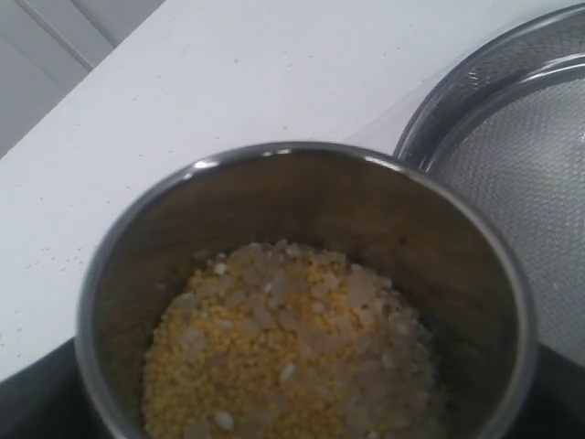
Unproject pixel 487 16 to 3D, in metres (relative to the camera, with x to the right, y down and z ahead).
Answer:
(0.130, -0.121, 0.301)

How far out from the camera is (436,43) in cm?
30.5

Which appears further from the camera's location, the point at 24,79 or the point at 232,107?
the point at 24,79

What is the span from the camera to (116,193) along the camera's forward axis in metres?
0.341

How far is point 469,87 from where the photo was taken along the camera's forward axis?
23.8 cm

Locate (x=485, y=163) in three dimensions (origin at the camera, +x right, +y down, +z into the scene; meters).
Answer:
(0.107, -0.020, 0.249)

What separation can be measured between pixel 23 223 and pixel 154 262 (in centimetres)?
31.7

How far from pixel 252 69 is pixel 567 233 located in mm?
242

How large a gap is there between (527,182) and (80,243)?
295mm

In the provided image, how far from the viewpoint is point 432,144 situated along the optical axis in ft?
0.801

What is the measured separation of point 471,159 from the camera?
0.253 meters

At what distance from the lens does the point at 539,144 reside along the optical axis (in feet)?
0.802

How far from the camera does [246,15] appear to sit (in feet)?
1.265

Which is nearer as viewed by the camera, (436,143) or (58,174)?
(436,143)

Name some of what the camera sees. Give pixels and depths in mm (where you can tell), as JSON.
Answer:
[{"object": "sieve", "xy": [475, 82], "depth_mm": 239}, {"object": "cup", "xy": [366, 206]}, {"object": "grains", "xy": [284, 358], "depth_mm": 83}]

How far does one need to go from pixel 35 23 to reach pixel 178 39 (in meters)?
0.513

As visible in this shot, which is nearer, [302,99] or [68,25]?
[302,99]

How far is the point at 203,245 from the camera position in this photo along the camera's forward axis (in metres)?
0.109
